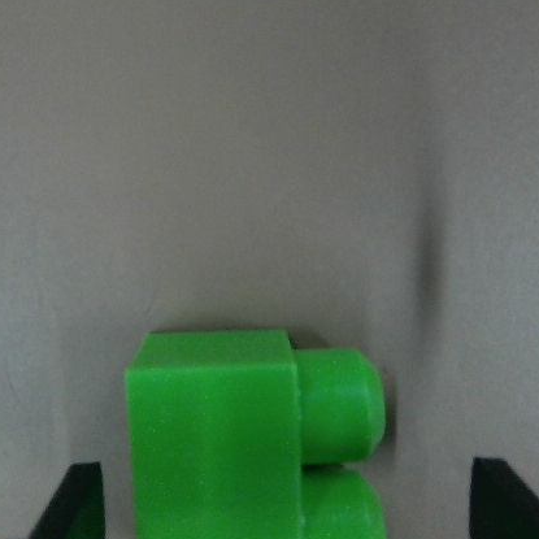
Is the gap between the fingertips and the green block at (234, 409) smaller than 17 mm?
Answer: No.
